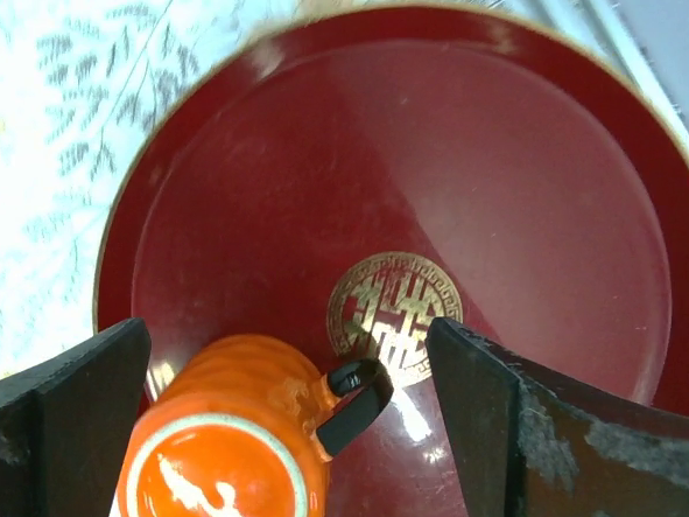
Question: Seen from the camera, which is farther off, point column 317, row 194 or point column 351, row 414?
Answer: point column 317, row 194

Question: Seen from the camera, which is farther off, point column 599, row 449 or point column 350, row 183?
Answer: point column 350, row 183

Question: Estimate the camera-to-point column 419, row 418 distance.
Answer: about 273 mm

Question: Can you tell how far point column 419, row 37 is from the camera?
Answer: about 253 mm

